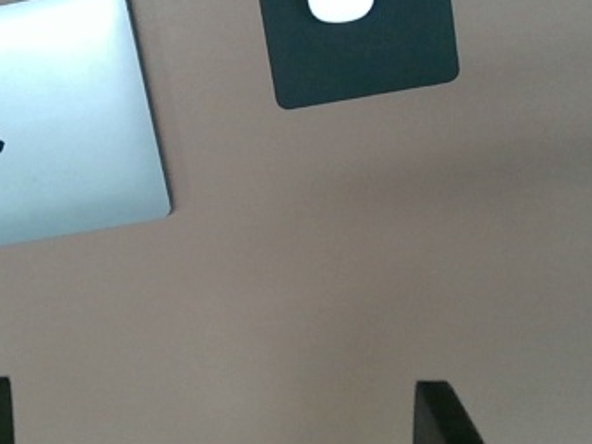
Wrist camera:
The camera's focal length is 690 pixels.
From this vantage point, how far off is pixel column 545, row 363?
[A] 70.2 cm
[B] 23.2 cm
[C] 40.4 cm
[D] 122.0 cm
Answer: A
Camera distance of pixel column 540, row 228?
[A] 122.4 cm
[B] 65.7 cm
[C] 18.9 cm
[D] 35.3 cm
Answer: B
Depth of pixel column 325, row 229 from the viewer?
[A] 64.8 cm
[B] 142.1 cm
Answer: A
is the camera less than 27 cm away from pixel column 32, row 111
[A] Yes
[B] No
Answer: B
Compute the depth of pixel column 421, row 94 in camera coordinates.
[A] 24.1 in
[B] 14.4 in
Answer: A
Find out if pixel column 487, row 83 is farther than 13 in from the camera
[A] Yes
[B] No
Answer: A
